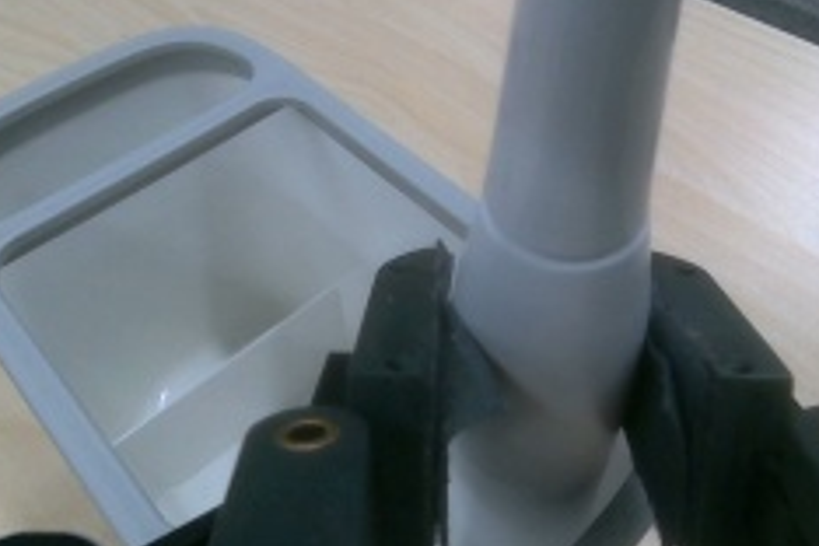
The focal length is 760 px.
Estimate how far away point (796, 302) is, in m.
0.265
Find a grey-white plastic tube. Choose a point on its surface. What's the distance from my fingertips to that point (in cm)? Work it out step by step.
Where the fingertips would meet: pixel (523, 317), depth ≈ 11.2 cm
Grey-white plastic tube: pixel (551, 295), depth ≈ 8.2 cm
Forward = object depth - fingertip depth = 8.2 - 11.2 = -3.0 cm
Right of the fingertips ≈ 0.1 cm
Down from the fingertips ≈ -0.4 cm
Distance = √(forward² + right² + down²) = √((-3.0)² + 0.1² + (-0.4)²) = 3.0 cm
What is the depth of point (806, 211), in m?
0.291
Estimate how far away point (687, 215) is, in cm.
29.0
